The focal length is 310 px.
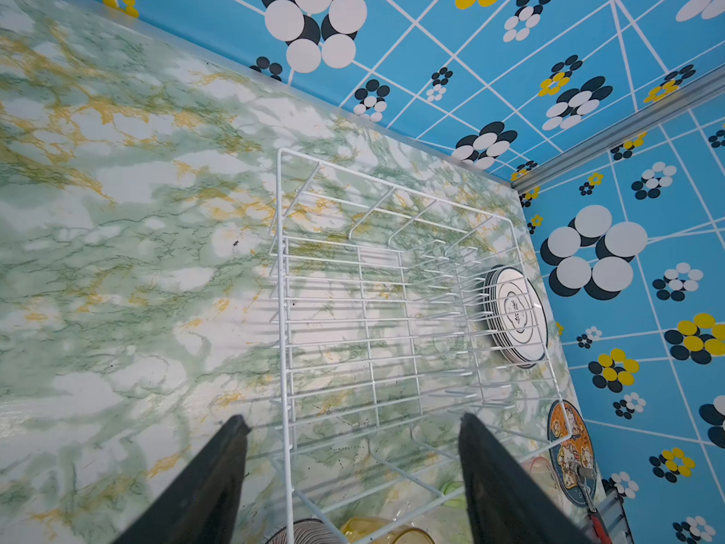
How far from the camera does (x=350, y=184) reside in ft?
1.693

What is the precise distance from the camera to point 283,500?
0.337 m

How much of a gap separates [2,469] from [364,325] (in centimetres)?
34.1

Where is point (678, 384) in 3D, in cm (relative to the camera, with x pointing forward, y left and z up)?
(67.7, -64.5, -21.5)

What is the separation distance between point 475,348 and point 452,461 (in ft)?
0.607

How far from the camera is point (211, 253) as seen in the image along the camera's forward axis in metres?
0.354

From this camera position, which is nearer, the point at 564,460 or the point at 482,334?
the point at 482,334

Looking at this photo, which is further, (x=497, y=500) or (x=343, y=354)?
(x=343, y=354)

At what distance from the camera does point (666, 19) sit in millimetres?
509

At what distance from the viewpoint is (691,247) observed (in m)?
0.664

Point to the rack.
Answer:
(279, 282)

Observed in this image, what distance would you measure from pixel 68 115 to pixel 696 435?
111.8cm

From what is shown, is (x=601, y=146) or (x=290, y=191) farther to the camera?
(x=601, y=146)

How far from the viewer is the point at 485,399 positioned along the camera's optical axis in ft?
1.873

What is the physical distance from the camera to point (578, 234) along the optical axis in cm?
82.7

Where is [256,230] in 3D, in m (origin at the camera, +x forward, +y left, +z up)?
(0.394, 0.136, 0.051)

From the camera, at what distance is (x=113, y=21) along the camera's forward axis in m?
0.349

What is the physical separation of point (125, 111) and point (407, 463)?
0.538 m
